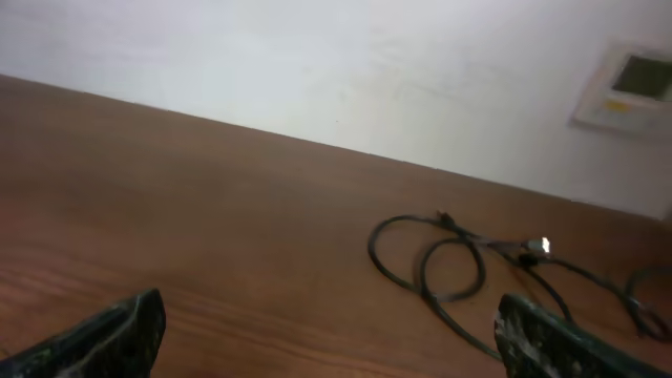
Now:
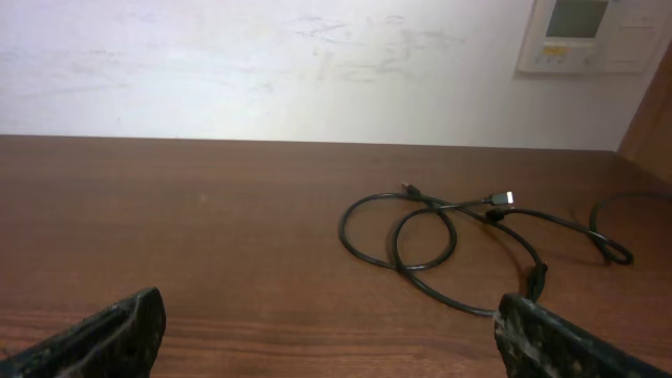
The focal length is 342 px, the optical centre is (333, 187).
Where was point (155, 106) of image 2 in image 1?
[210, 88]
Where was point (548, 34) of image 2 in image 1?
[614, 87]
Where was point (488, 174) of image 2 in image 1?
[524, 217]
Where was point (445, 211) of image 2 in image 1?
[477, 246]
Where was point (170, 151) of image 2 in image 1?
[215, 133]
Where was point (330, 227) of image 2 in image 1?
[359, 238]
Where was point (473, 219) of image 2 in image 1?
[503, 260]
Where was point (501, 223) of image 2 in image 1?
[533, 269]
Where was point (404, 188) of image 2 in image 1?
[439, 215]
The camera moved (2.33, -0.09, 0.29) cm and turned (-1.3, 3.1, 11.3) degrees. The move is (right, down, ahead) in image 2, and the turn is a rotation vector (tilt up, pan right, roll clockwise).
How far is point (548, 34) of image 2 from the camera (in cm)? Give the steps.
Match in image 1: (614, 87)
Lens distortion: small
With the camera's turn undone = (614, 87) rotated by (1.3, -3.1, -11.3) degrees = (562, 33)
Parallax in x = 562 - 548 = 14 px
Pixels from centre = 562 - 333 = 229 px
Depth = (focal length × move right - pixels from centre × move ahead) / parallax = (342 × 2.33 - 229 × 0.29) / 14 = (796.86 - 66.41) / 14 = 730.45 / 14 = 52.2 cm
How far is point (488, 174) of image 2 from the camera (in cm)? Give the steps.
Match in image 1: (524, 217)
Lens distortion: small
With the camera's turn undone = (524, 217) rotated by (1.3, -3.1, -11.3) degrees = (502, 173)
Parallax in x = 502 - 488 = 14 px
Pixels from centre = 502 - 333 = 169 px
Depth = (focal length × move right - pixels from centre × move ahead) / parallax = (342 × 2.33 - 169 × 0.29) / 14 = (796.86 - 49.01) / 14 = 747.85 / 14 = 53.4 cm
